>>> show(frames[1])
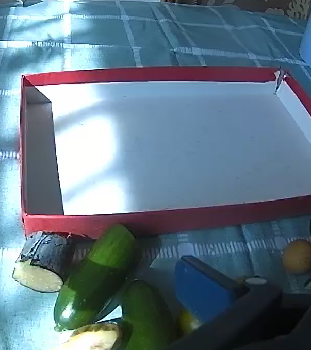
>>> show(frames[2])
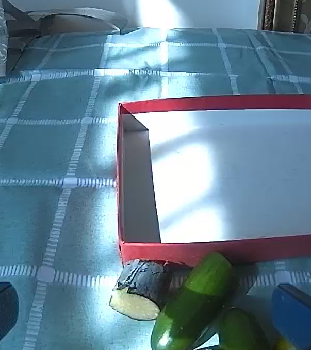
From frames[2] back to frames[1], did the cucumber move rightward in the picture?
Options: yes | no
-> no
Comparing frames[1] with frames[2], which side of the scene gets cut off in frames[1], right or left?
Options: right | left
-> left
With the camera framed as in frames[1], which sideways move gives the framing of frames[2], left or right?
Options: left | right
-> left
